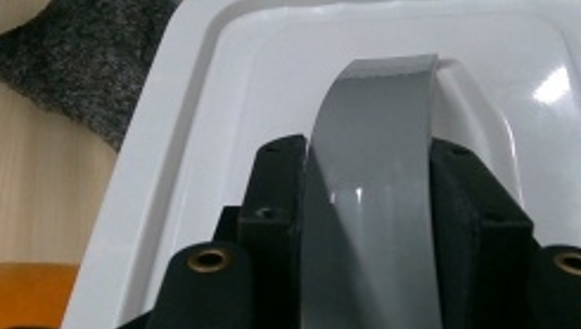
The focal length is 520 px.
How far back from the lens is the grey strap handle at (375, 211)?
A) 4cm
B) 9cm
B
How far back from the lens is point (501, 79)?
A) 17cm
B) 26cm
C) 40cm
A
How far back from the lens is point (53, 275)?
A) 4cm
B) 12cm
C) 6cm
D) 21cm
D
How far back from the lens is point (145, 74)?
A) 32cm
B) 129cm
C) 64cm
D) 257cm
A
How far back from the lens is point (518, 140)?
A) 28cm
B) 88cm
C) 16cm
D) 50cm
C
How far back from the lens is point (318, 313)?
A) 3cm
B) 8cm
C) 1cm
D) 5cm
B
